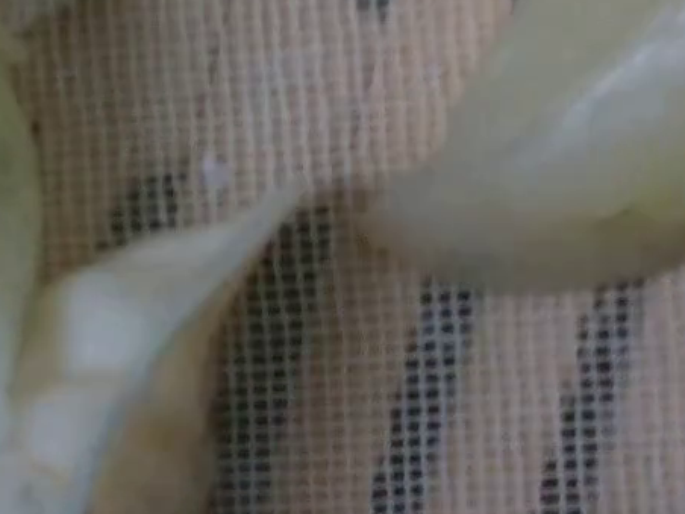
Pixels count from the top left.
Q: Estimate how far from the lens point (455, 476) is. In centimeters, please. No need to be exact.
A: 12
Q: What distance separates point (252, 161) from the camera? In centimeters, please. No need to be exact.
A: 12
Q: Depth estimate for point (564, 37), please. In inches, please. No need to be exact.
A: 4
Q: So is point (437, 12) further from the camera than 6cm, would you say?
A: yes
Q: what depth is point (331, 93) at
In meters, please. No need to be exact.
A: 0.12
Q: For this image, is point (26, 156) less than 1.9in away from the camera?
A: no
